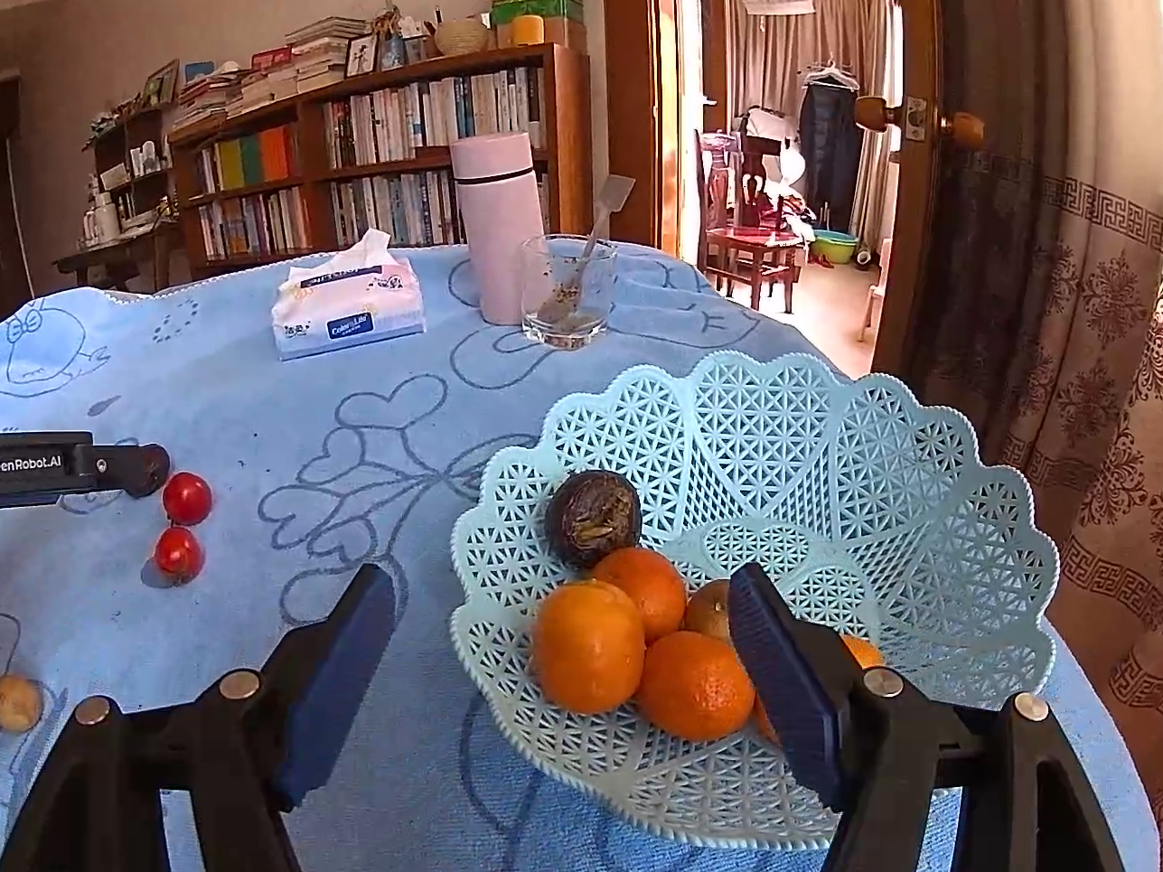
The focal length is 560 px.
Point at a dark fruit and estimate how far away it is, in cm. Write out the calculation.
Position in the image: (592, 518)
Edge pixels: (544, 542), (636, 492)
Span in the image = sqrt((636 - 544)**2 + (542 - 492)**2) = 105 px
Physical span ~ 4.0 cm
Depth = focal length * physical span / span in the image = 560 * 4.0 / 105 = 21.3 cm
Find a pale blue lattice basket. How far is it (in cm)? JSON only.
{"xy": [906, 471], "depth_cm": 20.8}
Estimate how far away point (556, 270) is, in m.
0.403
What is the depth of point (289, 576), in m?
0.228
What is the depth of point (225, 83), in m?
1.374
